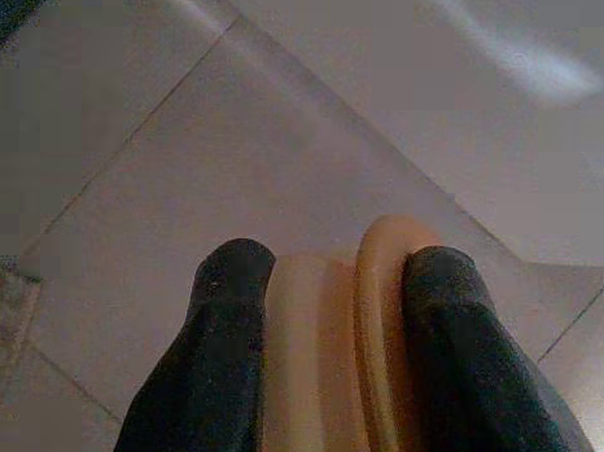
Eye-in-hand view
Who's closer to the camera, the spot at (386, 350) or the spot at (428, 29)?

the spot at (386, 350)

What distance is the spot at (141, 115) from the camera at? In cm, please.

approximately 70.1 centimetres

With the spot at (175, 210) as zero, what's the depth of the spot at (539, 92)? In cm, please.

approximately -35.1 centimetres

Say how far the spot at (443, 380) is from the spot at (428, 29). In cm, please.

approximately 35.7 centimetres

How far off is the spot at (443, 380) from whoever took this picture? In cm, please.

approximately 6.5 centimetres

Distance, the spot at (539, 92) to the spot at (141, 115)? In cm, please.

approximately 51.4 centimetres

